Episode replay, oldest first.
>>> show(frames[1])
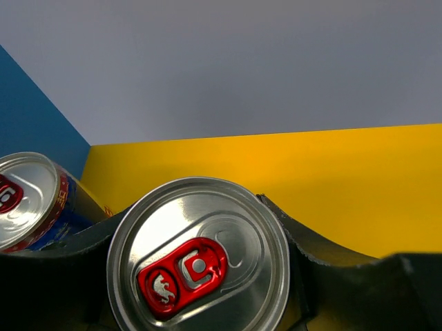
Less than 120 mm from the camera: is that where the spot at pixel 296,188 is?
No

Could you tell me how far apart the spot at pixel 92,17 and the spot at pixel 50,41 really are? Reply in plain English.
The segment joining the spot at pixel 92,17 and the spot at pixel 50,41 has a length of 73 mm.

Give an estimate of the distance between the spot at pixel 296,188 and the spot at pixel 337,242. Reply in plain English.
The direct distance between the spot at pixel 296,188 and the spot at pixel 337,242 works out to 57 mm.

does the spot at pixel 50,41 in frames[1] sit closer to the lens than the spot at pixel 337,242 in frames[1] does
No

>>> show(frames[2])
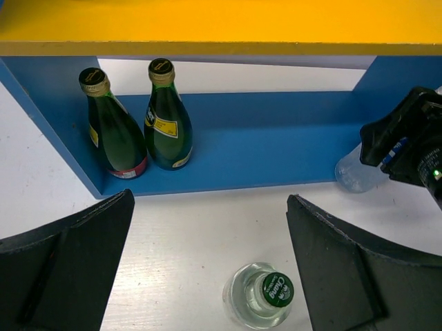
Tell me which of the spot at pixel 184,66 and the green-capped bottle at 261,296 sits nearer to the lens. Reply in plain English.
Of the spot at pixel 184,66 and the green-capped bottle at 261,296, nearest the camera position is the green-capped bottle at 261,296.

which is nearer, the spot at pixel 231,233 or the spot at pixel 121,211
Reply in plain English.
Of the spot at pixel 231,233 and the spot at pixel 121,211, the camera is closer to the spot at pixel 121,211.

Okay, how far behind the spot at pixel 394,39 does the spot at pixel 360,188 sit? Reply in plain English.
The difference in camera distance, the spot at pixel 360,188 minus the spot at pixel 394,39, is 206 mm.

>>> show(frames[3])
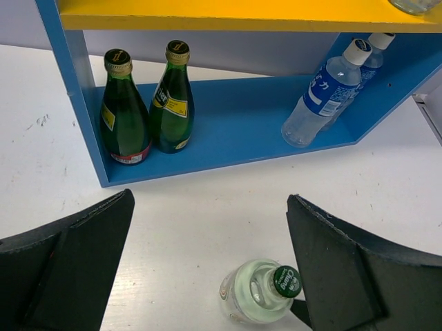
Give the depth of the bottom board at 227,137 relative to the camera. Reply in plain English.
From the viewpoint of this photo, the bottom board at 227,137 is 504 mm away.

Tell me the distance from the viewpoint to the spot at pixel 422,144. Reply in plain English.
From the look of it, the spot at pixel 422,144 is 628 mm from the camera.

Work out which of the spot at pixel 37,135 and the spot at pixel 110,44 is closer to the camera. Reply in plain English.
Between the spot at pixel 37,135 and the spot at pixel 110,44, the one closer to the camera is the spot at pixel 37,135.

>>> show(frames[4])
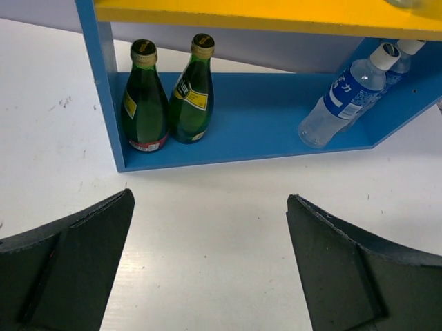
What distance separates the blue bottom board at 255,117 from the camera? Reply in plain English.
In camera coordinates, the blue bottom board at 255,117 has a depth of 528 mm.

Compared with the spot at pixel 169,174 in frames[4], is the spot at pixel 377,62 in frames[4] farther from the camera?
No

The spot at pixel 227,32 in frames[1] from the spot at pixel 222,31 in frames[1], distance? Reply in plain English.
The distance of the spot at pixel 227,32 in frames[1] from the spot at pixel 222,31 in frames[1] is about 6 mm.

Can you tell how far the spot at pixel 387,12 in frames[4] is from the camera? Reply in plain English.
The distance from the camera to the spot at pixel 387,12 in frames[4] comes out to 282 mm.

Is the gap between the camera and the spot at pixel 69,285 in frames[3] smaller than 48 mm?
No

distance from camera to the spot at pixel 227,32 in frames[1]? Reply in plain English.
From the look of it, the spot at pixel 227,32 in frames[1] is 320 mm from the camera.

